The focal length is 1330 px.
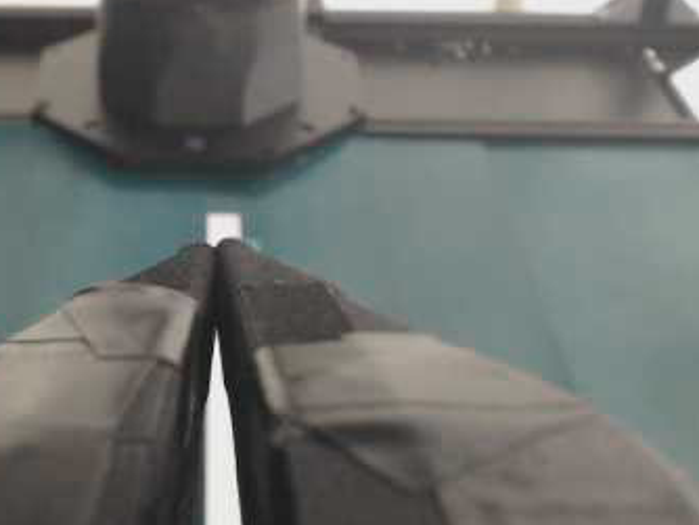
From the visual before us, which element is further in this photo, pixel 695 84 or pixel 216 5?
pixel 695 84

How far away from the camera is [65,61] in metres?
0.85

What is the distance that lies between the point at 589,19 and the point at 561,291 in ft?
1.14

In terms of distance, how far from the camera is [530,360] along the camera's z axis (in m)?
0.63

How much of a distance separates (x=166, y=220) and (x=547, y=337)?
0.21 metres

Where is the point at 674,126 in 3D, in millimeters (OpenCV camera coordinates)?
(199, -84, 836)

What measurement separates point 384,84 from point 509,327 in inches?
11.25

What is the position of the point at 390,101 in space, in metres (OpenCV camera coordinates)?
(0.026, -0.104, 0.864)

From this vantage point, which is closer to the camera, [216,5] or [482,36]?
[216,5]

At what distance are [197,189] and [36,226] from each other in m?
0.10

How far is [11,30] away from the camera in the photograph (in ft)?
3.01

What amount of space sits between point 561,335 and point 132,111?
0.939 ft

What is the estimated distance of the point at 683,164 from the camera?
81.2cm

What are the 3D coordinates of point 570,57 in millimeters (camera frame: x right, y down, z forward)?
(153, -143, 943)

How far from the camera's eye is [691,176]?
79.9 cm

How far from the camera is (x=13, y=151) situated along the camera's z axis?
76.1 centimetres

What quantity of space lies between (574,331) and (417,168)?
16.8cm

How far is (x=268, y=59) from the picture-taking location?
76.7 cm

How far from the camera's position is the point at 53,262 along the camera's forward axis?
662 millimetres

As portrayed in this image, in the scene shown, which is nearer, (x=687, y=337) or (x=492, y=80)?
(x=687, y=337)

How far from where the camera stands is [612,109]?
87.5 cm
